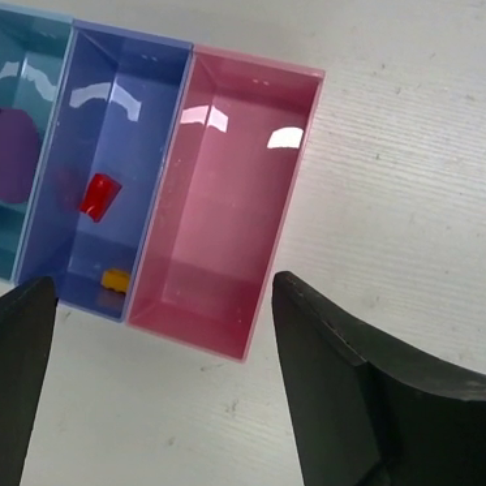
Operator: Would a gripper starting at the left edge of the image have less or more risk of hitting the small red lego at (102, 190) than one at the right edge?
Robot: More
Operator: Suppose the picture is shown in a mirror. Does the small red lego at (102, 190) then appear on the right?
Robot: Yes
